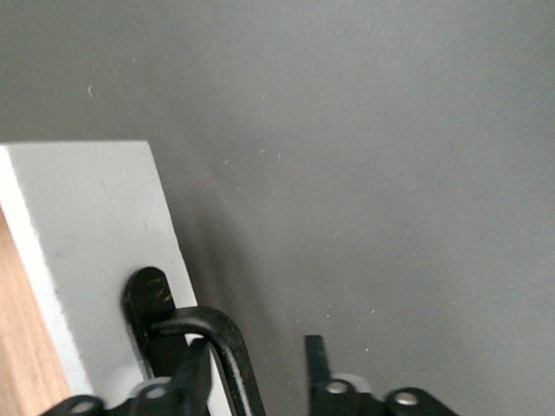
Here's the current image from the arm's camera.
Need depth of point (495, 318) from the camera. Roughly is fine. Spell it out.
Twenty-eight centimetres.

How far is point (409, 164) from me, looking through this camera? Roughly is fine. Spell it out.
Twenty-seven centimetres.

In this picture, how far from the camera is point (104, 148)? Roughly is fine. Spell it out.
Seventeen centimetres.

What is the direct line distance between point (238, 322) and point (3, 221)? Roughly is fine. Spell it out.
Eighteen centimetres.

